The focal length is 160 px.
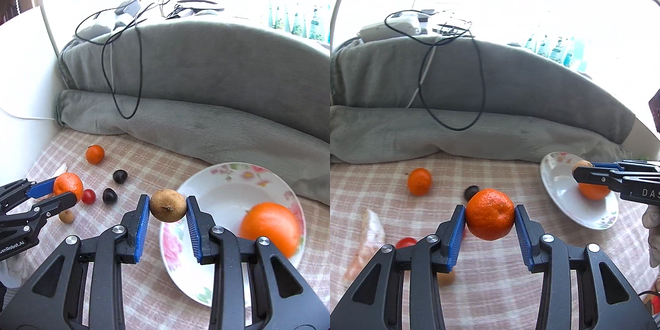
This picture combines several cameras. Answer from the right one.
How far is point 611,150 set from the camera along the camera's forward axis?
36.5 cm

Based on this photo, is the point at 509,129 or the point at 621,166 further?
the point at 509,129

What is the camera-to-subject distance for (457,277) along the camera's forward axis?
130 millimetres

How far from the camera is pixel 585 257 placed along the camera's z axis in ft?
0.202

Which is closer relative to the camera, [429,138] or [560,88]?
[429,138]

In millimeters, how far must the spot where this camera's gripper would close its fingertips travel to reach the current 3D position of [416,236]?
100

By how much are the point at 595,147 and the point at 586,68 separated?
0.436 meters

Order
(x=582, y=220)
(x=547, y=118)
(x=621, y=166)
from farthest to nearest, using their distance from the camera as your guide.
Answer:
(x=547, y=118) > (x=582, y=220) > (x=621, y=166)

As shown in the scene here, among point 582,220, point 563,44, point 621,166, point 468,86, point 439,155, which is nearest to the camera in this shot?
point 621,166

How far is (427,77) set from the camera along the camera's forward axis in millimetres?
209

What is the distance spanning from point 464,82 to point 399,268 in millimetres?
259

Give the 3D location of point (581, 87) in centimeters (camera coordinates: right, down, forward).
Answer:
(18.7, -16.7, 26.9)

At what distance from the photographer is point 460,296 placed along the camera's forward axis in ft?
0.373

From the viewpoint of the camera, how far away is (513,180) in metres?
0.259

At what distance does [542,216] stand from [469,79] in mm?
247

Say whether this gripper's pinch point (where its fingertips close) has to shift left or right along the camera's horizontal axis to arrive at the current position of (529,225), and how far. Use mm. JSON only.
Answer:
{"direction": "right", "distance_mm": 26}

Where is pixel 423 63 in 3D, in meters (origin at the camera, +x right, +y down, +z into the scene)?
(-0.105, -0.153, 0.179)

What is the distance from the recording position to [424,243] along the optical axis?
2.81 inches

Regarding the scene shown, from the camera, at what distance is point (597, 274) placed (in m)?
0.045

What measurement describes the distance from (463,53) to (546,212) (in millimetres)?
282

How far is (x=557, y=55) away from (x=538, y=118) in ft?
1.653

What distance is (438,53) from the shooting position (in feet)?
0.614

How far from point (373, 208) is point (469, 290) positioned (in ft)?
0.518

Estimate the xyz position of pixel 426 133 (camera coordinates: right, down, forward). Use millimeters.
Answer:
(-107, -50, 223)

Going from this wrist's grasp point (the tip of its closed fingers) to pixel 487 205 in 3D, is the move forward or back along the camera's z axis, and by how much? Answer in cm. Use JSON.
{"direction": "back", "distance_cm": 1.9}

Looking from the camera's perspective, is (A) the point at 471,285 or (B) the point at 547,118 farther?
(B) the point at 547,118

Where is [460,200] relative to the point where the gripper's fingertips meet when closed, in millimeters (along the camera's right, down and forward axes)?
(-42, 11, 76)
